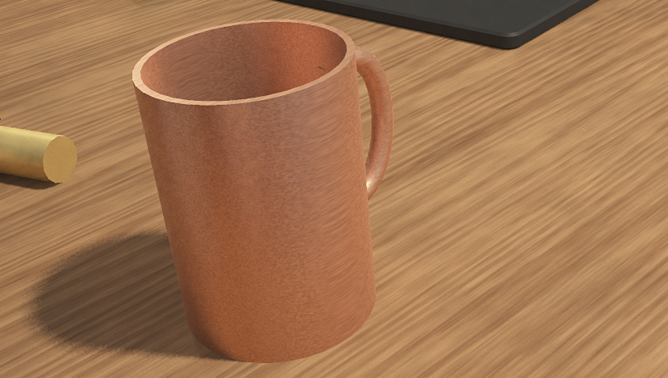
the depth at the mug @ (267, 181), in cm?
Estimated at 29.8 cm.
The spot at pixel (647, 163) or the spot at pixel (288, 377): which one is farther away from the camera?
The spot at pixel (647, 163) is further away.
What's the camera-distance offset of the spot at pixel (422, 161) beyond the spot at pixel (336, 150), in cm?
16.1 cm more distance.
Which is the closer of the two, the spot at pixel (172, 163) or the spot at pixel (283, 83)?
The spot at pixel (172, 163), it seems.
